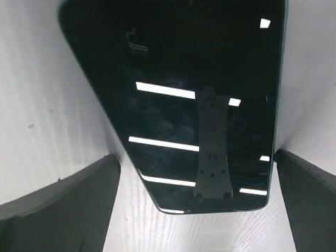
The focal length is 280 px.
Operator: whats the distance to the phone seen at [178, 57] from the gripper fingers
Answer in a sentence.
Robot: Measured from the fingertips, the phone seen at [178, 57] is 6.9 centimeters away.
